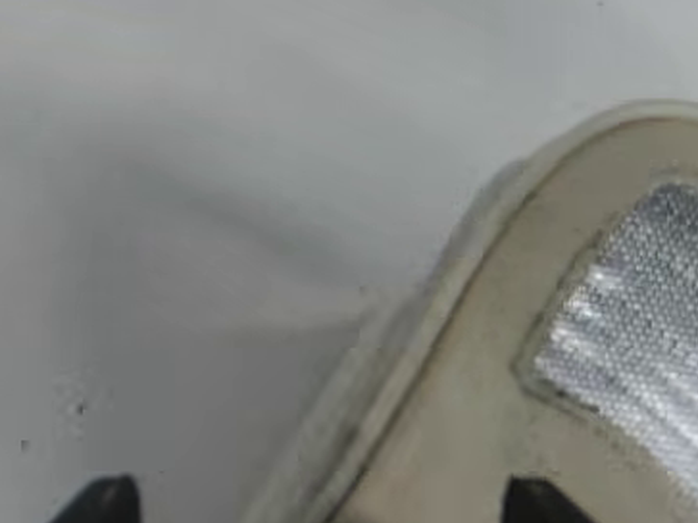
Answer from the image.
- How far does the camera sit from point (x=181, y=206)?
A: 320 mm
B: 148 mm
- A
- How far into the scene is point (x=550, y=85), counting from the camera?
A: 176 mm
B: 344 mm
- B
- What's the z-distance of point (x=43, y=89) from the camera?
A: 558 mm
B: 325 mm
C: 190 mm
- B
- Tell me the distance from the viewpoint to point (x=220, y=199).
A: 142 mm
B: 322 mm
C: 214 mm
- B
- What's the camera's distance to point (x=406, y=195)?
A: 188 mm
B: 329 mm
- B
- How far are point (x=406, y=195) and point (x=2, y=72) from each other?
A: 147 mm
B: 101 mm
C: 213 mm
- A
